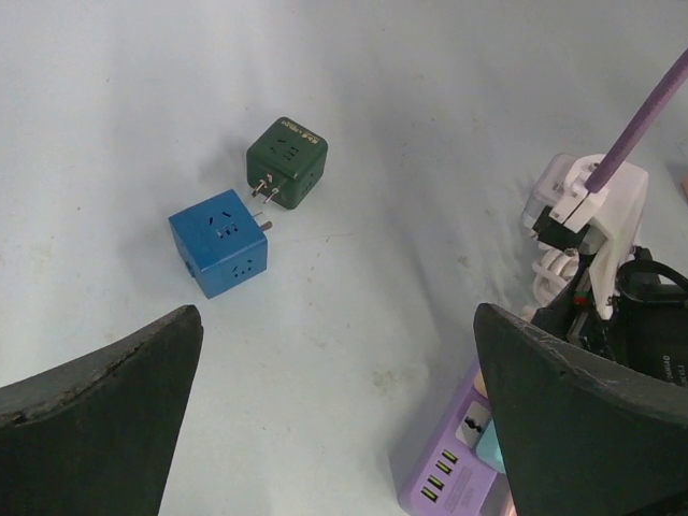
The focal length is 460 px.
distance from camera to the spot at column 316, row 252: 440 mm
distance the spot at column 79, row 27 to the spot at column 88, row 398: 584 mm
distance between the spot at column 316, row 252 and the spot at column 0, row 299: 266 mm
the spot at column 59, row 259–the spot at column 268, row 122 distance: 246 mm
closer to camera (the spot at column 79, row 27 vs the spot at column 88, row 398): The spot at column 88, row 398
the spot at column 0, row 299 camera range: 374 mm
